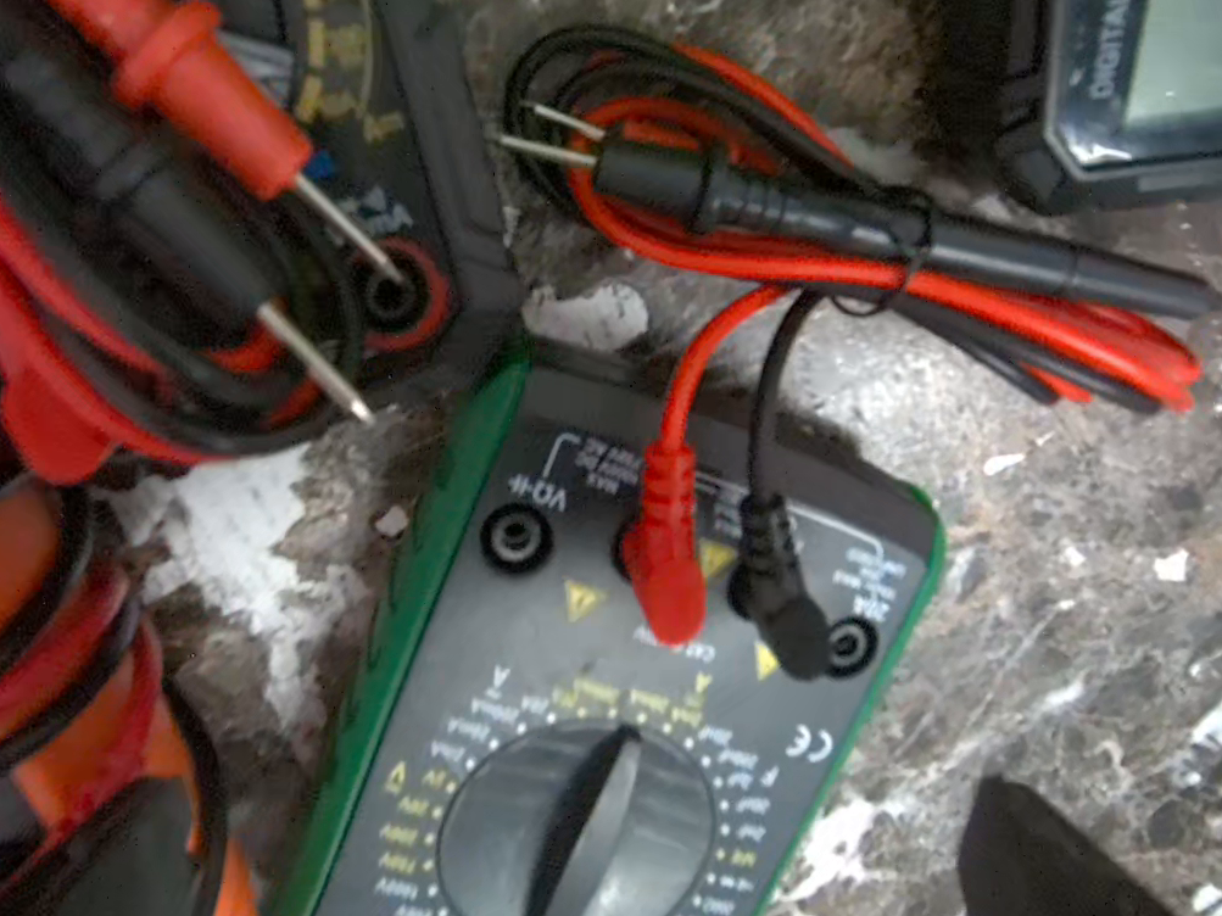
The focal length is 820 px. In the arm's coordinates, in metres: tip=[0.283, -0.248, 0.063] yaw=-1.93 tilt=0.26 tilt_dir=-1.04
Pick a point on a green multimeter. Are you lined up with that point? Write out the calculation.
Green multimeter: at (572, 772)
Where the gripper would land: (543, 676)
Error right in the picture ≈ 0.004 m
Error up in the picture ≈ -0.017 m
Picture right, in the arm's axes = (cos(yaw), sin(yaw)) = (cos(-1.93), sin(-1.93)) = (-0.352, -0.936)
Picture up, in the arm's axes = (-sin(yaw), cos(yaw)) = (0.936, -0.352)
Move = error right × picture right + error up × picture up = 0.004 × (-0.352, -0.936) + (-0.017) × (0.936, -0.352) = (-0.017, 0.002) m
Target = tip + move = (0.283, -0.248) + (-0.017, 0.002) = (0.266, -0.246) m
Distance to move = √((-0.017)² + 0.002²) = 0.017 m
Lined up (within 0.02 m)? 0.017 < 0.02, so yes
